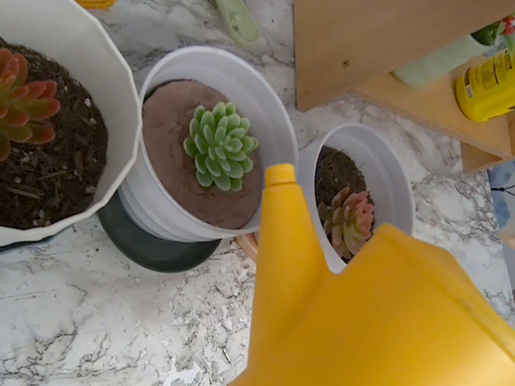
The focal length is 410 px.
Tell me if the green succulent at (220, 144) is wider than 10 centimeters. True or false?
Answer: False
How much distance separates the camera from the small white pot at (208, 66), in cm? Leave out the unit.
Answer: 31.5
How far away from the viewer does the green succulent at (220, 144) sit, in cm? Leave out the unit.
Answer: 29.0
